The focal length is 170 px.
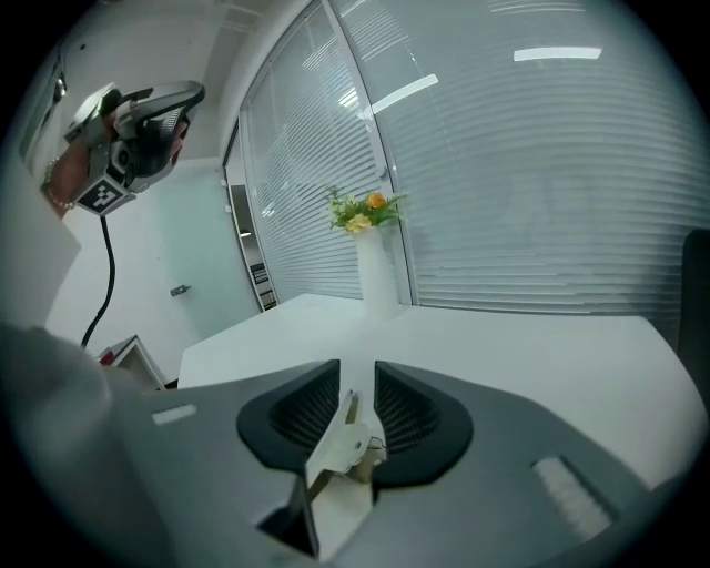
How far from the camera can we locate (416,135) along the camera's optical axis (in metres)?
0.32

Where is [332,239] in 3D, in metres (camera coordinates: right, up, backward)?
(-0.096, 0.157, -0.635)

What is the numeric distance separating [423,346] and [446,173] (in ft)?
1.26

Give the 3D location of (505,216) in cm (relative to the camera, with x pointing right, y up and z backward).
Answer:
(31.4, 13.3, -27.4)

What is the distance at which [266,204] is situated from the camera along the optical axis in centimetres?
90.7

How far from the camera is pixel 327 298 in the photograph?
2.352 feet

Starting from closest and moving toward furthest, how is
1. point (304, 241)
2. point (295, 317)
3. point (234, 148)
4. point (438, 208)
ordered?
point (438, 208), point (295, 317), point (304, 241), point (234, 148)

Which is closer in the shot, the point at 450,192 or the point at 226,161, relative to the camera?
the point at 450,192

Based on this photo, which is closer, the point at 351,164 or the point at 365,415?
the point at 365,415

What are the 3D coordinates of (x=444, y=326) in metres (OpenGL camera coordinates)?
(0.200, -0.109, -0.351)

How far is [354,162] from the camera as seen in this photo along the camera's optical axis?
45.9cm

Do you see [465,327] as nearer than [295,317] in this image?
Yes

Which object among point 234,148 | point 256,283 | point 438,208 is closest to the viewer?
point 438,208

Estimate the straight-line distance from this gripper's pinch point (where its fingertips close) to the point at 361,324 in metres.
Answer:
0.35

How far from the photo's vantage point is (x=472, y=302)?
0.38m

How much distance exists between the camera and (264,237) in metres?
1.06

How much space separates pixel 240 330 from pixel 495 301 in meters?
0.85

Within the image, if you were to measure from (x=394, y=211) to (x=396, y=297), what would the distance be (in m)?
0.23

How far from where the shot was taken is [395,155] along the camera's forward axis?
37.5 cm

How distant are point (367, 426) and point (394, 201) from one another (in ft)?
1.38

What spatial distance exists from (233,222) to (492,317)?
2419 mm

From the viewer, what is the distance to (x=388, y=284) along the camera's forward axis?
43.0 centimetres

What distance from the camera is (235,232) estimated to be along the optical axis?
68.41 inches

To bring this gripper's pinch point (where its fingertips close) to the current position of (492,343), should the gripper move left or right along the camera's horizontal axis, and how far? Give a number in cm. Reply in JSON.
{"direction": "right", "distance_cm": 26.3}

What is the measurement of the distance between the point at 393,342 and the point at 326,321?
24.1 cm

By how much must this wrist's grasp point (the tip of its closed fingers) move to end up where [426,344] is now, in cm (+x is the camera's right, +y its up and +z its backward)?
(14.8, -8.0, -20.7)

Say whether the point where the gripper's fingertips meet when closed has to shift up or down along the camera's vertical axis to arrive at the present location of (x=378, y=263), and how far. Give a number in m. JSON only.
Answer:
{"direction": "up", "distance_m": 0.092}
